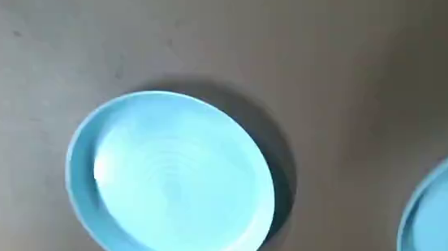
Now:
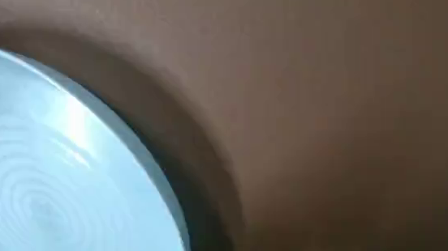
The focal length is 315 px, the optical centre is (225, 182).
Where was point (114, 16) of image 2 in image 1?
[232, 73]
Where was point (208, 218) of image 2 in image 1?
[276, 169]
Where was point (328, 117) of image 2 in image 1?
[334, 108]
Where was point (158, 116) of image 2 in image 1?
[251, 118]
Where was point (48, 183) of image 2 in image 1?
[178, 166]
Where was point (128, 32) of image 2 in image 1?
[239, 80]
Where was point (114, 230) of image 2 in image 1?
[219, 188]
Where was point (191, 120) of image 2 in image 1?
[269, 117]
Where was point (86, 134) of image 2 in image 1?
[211, 132]
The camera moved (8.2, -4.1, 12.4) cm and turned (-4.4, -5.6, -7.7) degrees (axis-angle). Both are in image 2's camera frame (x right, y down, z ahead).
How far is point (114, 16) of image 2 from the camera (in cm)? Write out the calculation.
Match in image 1: (232, 73)
Lens distortion: small
With the camera's turn undone = (232, 73) rotated by (4.4, 5.6, 7.7) degrees = (280, 48)
Parallax in x = 280 − 114 = 166 px
Pixels from centre = 280 − 225 = 55 px
Depth = (focal length × move right − pixels from centre × move ahead) / parallax = (315 × 8.2 − 55 × 12.4) / 166 = (2583 − 682) / 166 = 1901 / 166 = 11.5 cm
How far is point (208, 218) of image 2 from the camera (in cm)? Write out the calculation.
Match in image 1: (276, 169)
Lens distortion: small
With the camera's turn undone = (276, 169) rotated by (4.4, 5.6, 7.7) degrees = (311, 153)
Parallax in x = 311 − 208 = 103 px
Pixels from centre = 311 − 225 = 86 px
Depth = (focal length × move right − pixels from centre × move ahead) / parallax = (315 × 8.2 − 86 × 12.4) / 103 = (2583 − 1066.4) / 103 = 1516.6 / 103 = 14.7 cm
